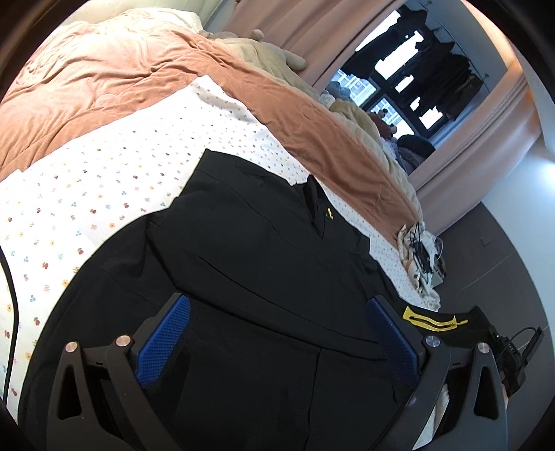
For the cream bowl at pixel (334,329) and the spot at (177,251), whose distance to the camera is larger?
No cream bowl in view
What's the depth to the bed sheet at pixel (104,180), in centimeters? Digits only.
20.6
What's the camera's distance to the spot at (206,228), in centimeters? Digits only.
24.4
is the black garment at pixel (264,264) further away than 10 cm from cam
True or false?
True
Determine whether the spot at (143,346) is positioned farther from the camera than the spot at (223,255). True or false?
False
